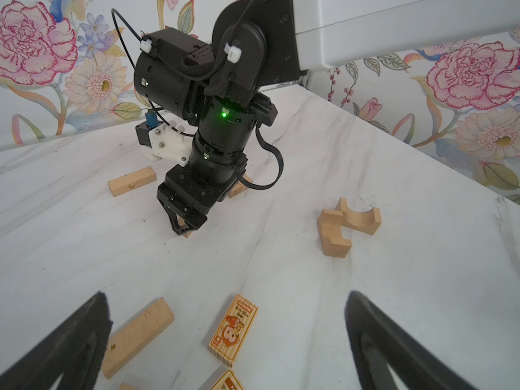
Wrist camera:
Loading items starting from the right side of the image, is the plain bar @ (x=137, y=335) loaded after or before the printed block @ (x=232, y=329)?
after
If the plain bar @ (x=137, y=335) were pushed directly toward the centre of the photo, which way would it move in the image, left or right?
right
